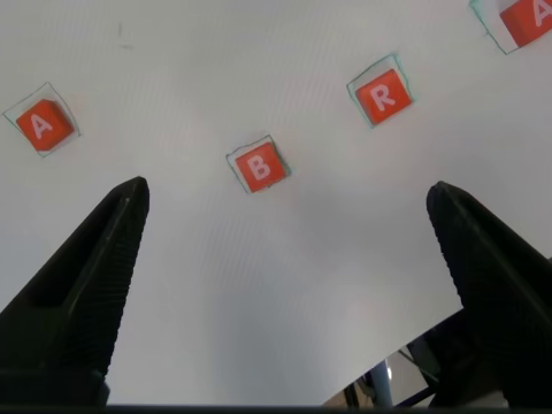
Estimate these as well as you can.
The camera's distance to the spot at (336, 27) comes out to 283 mm.
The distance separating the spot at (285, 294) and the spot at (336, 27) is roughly 216 mm.
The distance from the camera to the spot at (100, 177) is 301 mm.
